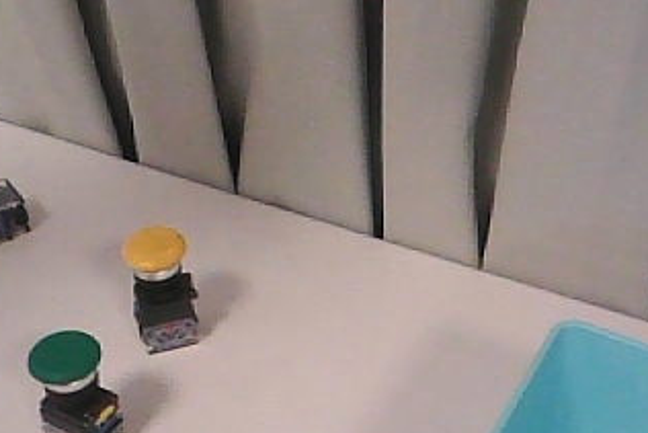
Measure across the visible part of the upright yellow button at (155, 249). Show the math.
True size ≈ 3.8 cm
Edge pixels: (124, 256), (186, 243)
Size in the image = sqrt((186 - 124)^2 + (256 - 243)^2) = 63 px
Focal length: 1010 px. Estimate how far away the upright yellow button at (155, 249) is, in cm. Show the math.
Distance from the camera = focal length * true size / size in the image = 1010 * 3.8 / 63 = 60.9 cm
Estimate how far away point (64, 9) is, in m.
0.719
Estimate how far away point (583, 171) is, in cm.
61.1
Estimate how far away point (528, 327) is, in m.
0.677
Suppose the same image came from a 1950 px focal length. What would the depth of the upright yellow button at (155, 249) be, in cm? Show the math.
Distance from the camera = focal length * true size / size in the image = 1950 * 3.8 / 63 = 117.6 cm
